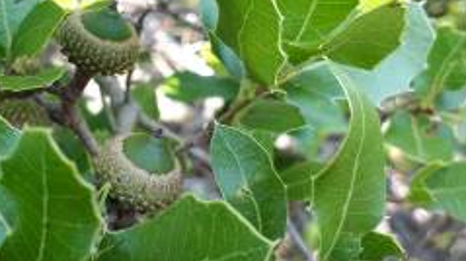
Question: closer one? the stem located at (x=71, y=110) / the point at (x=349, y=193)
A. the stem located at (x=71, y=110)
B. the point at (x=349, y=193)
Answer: B

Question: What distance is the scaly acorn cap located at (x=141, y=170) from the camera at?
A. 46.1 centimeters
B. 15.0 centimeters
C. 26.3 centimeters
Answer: C

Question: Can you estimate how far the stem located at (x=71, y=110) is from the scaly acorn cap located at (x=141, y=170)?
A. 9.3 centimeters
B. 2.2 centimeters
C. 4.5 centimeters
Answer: B

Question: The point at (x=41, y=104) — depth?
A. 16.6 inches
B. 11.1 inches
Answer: B

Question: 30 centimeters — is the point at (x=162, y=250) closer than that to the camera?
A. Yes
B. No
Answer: A

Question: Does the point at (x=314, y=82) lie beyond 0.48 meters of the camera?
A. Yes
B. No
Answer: B

